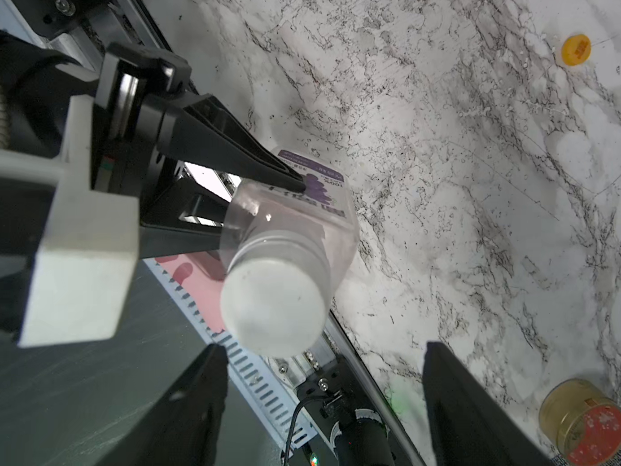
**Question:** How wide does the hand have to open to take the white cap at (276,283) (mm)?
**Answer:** 38 millimeters

